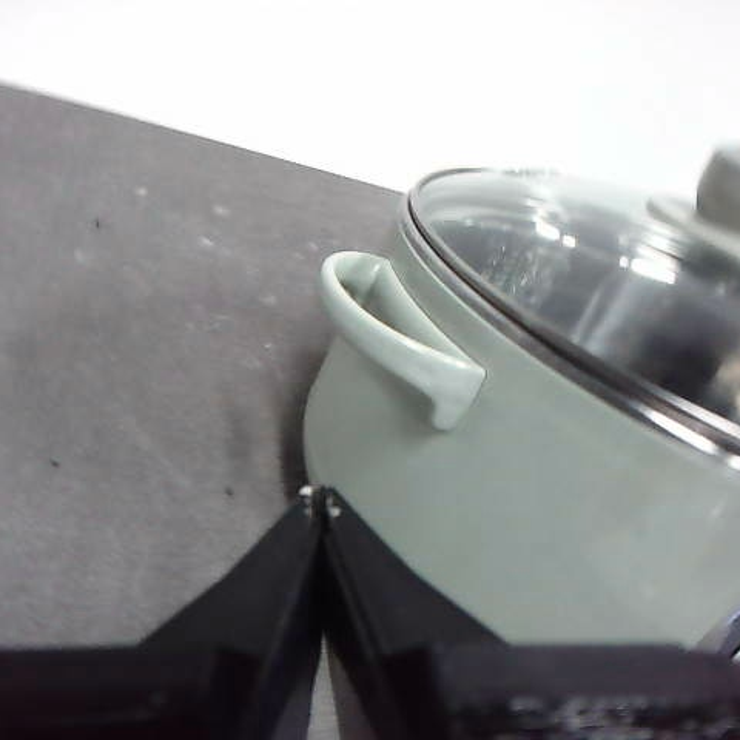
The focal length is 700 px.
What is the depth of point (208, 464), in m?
0.322
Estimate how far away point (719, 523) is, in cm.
19.3
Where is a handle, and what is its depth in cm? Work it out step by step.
Pixel: (403, 339)
Endpoints: (328, 257), (465, 412)
Size in the image = sqrt((465 - 328)^2 + (412 - 257)^2) = 207 px
Actual size: about 7.0 cm
Depth = focal length * actual size / size in the image = 700 * 7.0 / 207 = 23.7 cm
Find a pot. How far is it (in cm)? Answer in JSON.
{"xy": [557, 393], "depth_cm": 20.5}
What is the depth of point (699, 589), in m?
0.201
